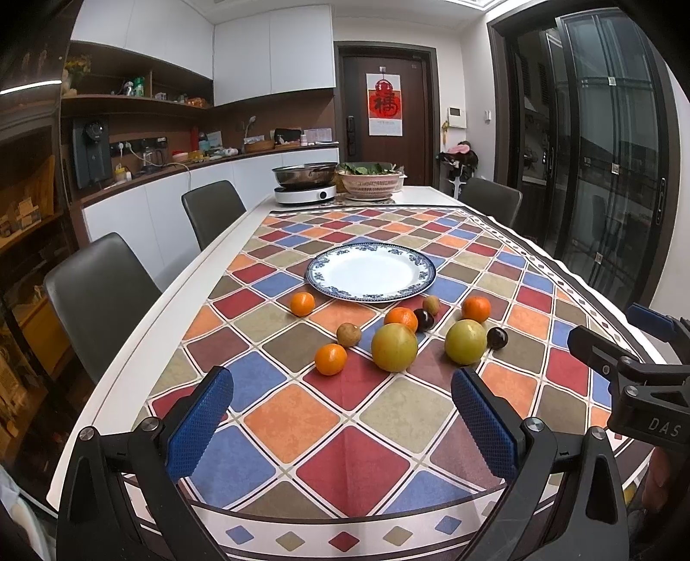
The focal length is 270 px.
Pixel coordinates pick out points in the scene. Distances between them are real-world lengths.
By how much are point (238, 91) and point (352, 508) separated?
241.1 centimetres

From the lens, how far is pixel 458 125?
6.531 ft

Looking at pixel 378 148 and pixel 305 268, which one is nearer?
pixel 305 268

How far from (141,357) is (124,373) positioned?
3.6cm

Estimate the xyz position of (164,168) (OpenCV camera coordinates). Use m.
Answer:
(-1.074, -0.751, 1.205)

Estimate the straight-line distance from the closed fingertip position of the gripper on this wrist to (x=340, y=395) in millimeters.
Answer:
131

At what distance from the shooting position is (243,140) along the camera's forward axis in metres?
1.969

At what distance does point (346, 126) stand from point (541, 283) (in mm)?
2366

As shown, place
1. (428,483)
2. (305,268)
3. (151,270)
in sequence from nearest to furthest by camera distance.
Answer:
(428,483) → (305,268) → (151,270)

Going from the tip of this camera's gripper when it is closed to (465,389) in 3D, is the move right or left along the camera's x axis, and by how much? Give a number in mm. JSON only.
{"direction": "right", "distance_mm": 49}

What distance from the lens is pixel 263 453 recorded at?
0.620ft

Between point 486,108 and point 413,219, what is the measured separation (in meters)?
1.848

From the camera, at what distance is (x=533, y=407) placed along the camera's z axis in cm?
19.9

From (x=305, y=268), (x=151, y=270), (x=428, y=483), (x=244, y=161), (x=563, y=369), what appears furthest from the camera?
(x=244, y=161)

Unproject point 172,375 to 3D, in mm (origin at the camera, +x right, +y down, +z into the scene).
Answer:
(-203, 98, 260)

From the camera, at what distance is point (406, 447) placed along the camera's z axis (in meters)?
0.191

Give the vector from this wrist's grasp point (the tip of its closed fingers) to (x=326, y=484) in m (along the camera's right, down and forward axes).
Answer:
(-0.012, 0.113, 0.036)

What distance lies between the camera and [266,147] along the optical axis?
6.387ft

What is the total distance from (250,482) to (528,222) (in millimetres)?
2531

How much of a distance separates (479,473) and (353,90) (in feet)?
9.082

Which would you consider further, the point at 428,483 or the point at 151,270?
the point at 151,270

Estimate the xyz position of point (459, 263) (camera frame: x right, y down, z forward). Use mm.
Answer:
(229, -59, 480)

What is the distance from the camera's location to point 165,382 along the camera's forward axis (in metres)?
0.248

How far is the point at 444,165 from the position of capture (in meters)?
2.157

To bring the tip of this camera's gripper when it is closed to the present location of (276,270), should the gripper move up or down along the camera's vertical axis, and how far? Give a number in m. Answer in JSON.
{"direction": "up", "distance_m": 0.079}

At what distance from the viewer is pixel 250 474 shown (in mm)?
171

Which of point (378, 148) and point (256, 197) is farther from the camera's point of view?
point (378, 148)
